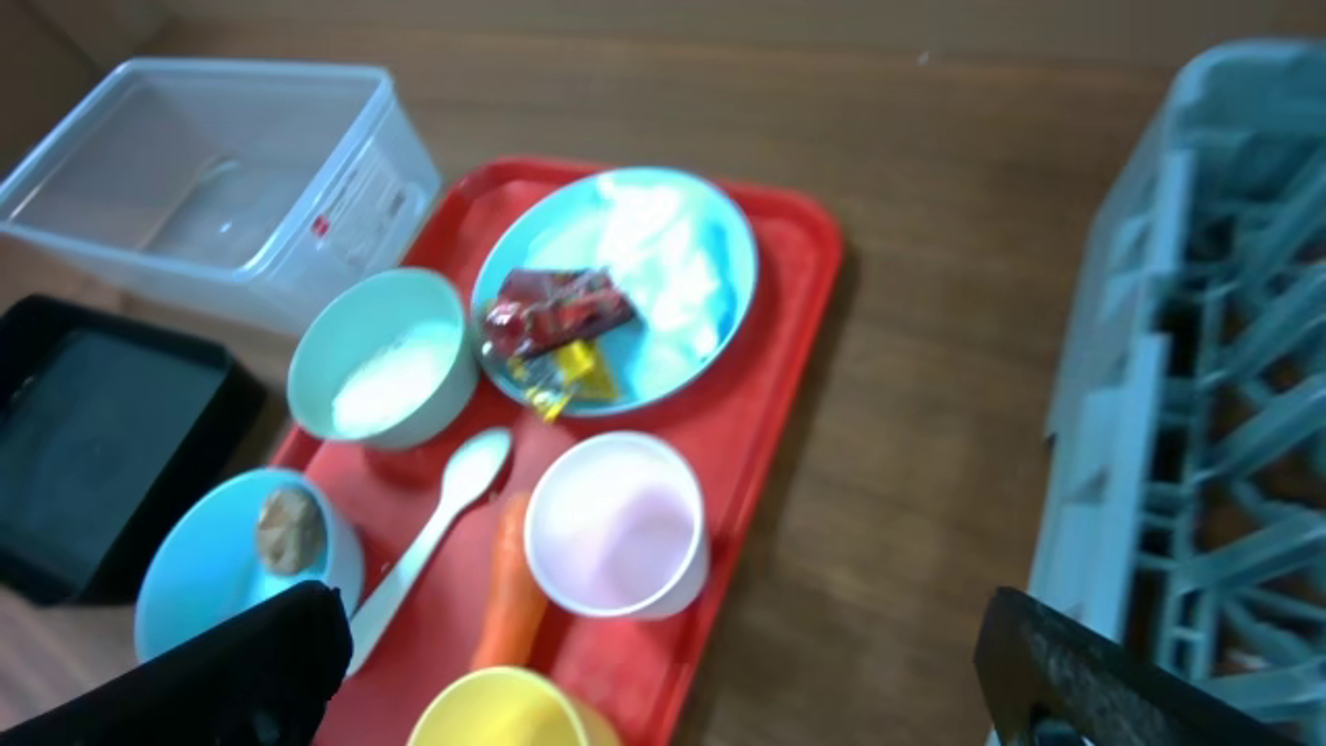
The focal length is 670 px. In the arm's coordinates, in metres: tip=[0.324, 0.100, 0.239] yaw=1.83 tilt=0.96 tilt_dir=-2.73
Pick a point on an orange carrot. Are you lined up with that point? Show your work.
Orange carrot: pixel (519, 601)
Where the gripper would land if lowered vertically: (772, 713)
Offset right in the picture ≈ -0.118 m
Offset up in the picture ≈ 0.048 m
Picture right, in the arm's axes = (cos(yaw), sin(yaw)) = (cos(1.83), sin(1.83)) = (-0.256, 0.967)
Picture up, in the arm's axes = (-sin(yaw), cos(yaw)) = (-0.967, -0.256)
Move = offset right · picture right + offset up · picture up = -0.118 · (-0.256, 0.967) + 0.048 · (-0.967, -0.256) = (-0.016, -0.126) m
Goal = tip + move = (0.324, 0.100) + (-0.016, -0.126) = (0.308, -0.026) m
Distance to move = √((-0.016)² + (-0.126)²) = 0.127 m
Lined up (within 0.02 m)? 0.127 ≥ 0.02, so no
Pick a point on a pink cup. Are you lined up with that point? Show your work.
Pink cup: pixel (614, 521)
Where the gripper would land if lowered vertically: (772, 713)
Offset right in the picture ≈ -0.074 m
Offset up in the picture ≈ 0.089 m
Picture right, in the arm's axes = (cos(yaw), sin(yaw)) = (cos(1.83), sin(1.83)) = (-0.256, 0.967)
Picture up, in the arm's axes = (-sin(yaw), cos(yaw)) = (-0.967, -0.256)
Move = offset right · picture right + offset up · picture up = -0.074 · (-0.256, 0.967) + 0.089 · (-0.967, -0.256) = (-0.067, -0.094) m
Goal = tip + move = (0.324, 0.100) + (-0.067, -0.094) = (0.257, 0.006) m
Distance to move = √((-0.067)² + (-0.094)²) = 0.115 m
Lined up (within 0.02 m)? 0.115 ≥ 0.02, so no
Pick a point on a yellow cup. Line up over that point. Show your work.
Yellow cup: pixel (504, 707)
Where the gripper would land if lowered vertically: (772, 713)
Offset right in the picture ≈ -0.106 m
Offset up in the picture ≈ -0.001 m
Picture right, in the arm's axes = (cos(yaw), sin(yaw)) = (cos(1.83), sin(1.83)) = (-0.256, 0.967)
Picture up, in the arm's axes = (-sin(yaw), cos(yaw)) = (-0.967, -0.256)
Move = offset right · picture right + offset up · picture up = -0.106 · (-0.256, 0.967) + (-0.001) · (-0.967, -0.256) = (0.028, -0.102) m
Goal = tip + move = (0.324, 0.100) + (0.028, -0.102) = (0.352, -0.002) m
Distance to move = √(0.028² + (-0.102)²) = 0.106 m
Lined up already (within 0.02 m)? 0.106 ≥ 0.02, so no
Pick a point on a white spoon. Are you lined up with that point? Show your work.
White spoon: pixel (477, 463)
Where the gripper would land if lowered vertically: (772, 713)
Offset right in the picture ≈ -0.162 m
Offset up in the picture ≈ 0.132 m
Picture right, in the arm's axes = (cos(yaw), sin(yaw)) = (cos(1.83), sin(1.83)) = (-0.256, 0.967)
Picture up, in the arm's axes = (-sin(yaw), cos(yaw)) = (-0.967, -0.256)
Move = offset right · picture right + offset up · picture up = -0.162 · (-0.256, 0.967) + 0.132 · (-0.967, -0.256) = (-0.086, -0.190) m
Goal = tip + move = (0.324, 0.100) + (-0.086, -0.190) = (0.238, -0.090) m
Distance to move = √((-0.086)² + (-0.190)²) = 0.209 m
Lined up (within 0.02 m)? 0.209 ≥ 0.02, so no
